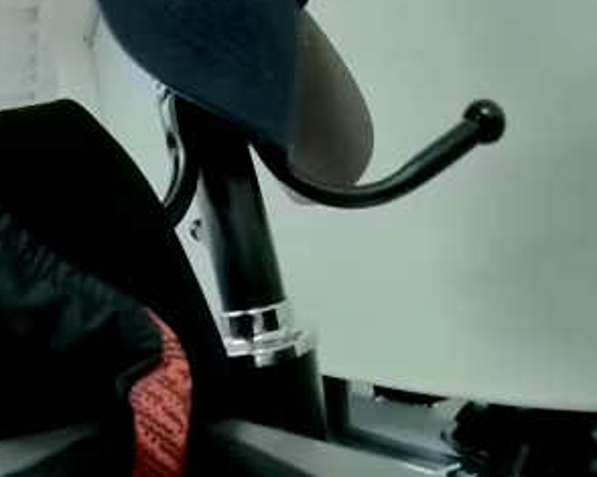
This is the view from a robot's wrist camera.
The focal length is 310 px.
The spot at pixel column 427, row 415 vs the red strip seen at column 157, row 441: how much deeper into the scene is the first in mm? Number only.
924
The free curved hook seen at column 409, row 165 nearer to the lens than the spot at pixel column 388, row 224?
Yes
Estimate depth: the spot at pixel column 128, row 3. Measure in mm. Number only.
74
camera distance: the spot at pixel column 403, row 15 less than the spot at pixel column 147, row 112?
Yes
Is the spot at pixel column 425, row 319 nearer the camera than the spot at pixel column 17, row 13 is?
Yes
